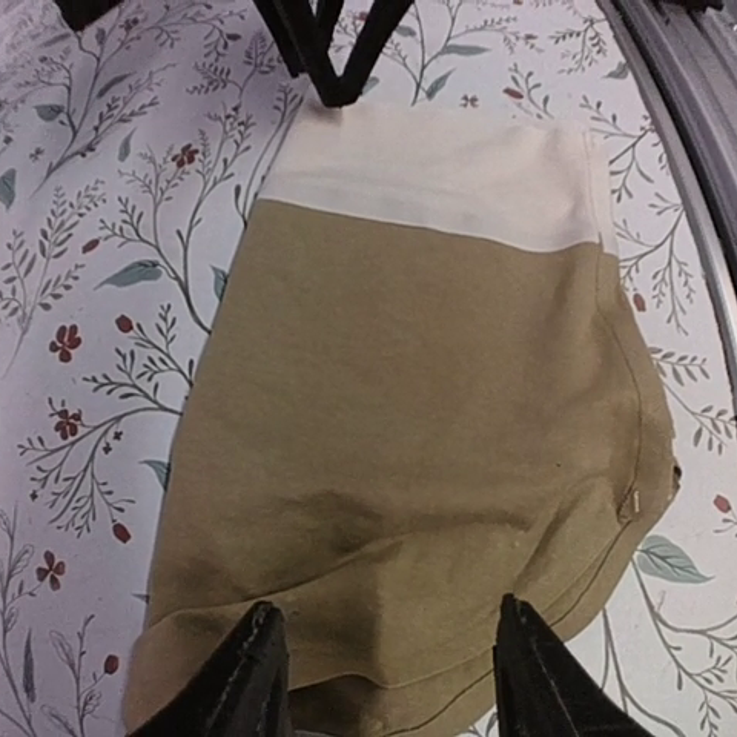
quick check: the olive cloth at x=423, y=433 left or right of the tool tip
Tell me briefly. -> Right.
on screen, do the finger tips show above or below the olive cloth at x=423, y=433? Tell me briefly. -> In the photo, the finger tips are below the olive cloth at x=423, y=433.
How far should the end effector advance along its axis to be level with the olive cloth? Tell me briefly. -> 8.2 cm or so.
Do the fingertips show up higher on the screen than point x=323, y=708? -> Yes.
